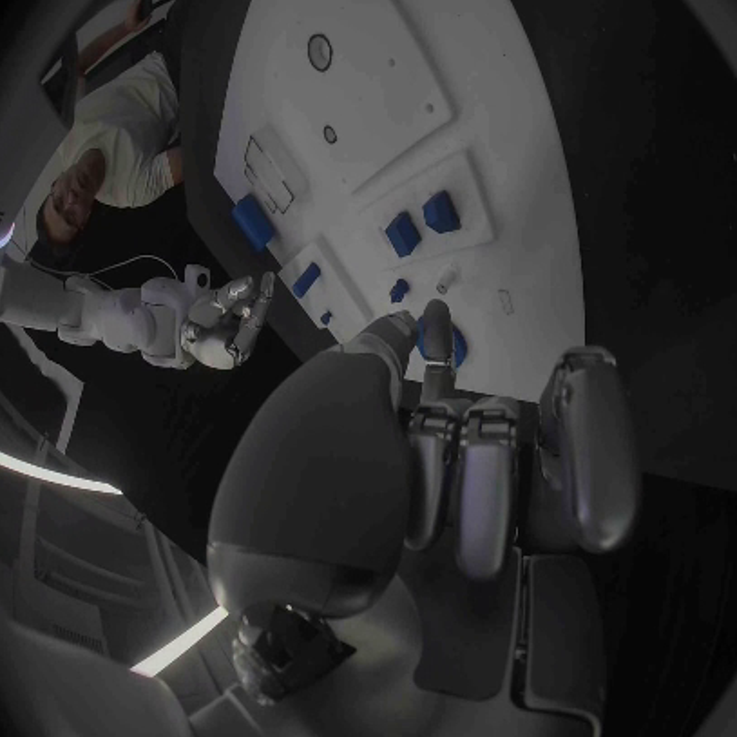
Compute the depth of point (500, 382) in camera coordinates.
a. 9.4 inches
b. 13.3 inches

a

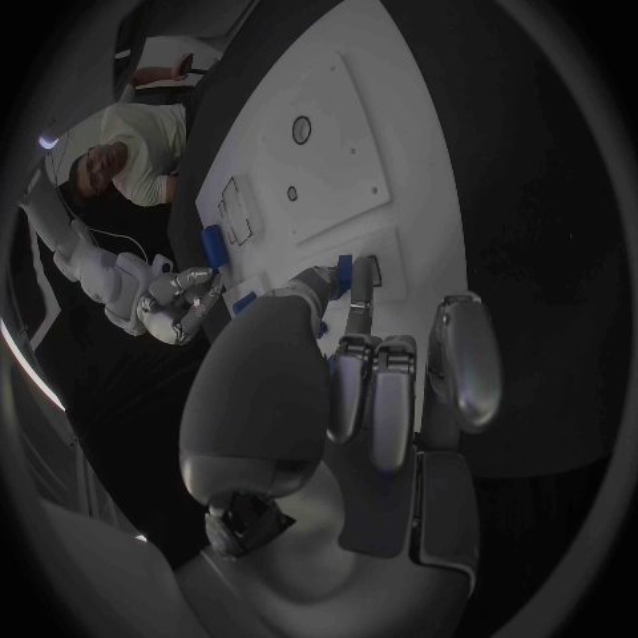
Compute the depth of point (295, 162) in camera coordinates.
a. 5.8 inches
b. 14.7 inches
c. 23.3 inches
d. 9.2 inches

a

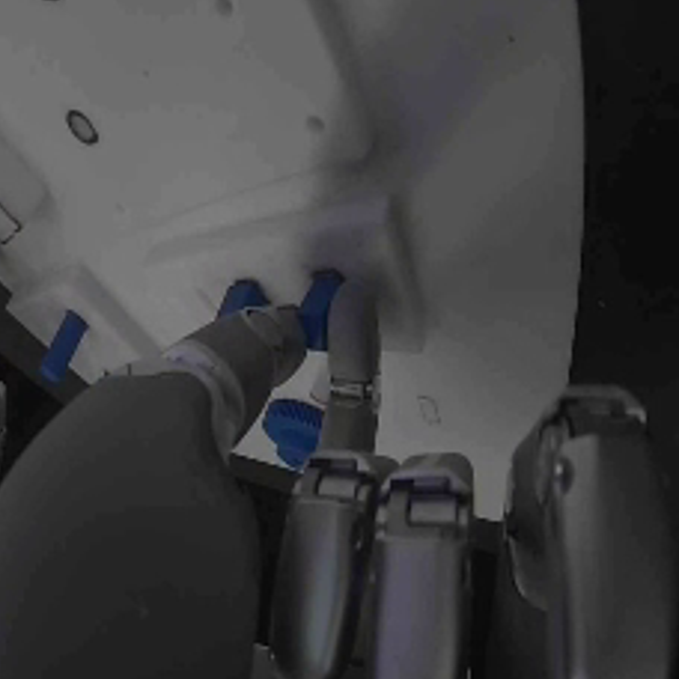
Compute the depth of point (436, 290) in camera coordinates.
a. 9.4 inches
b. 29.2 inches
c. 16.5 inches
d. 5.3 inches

d

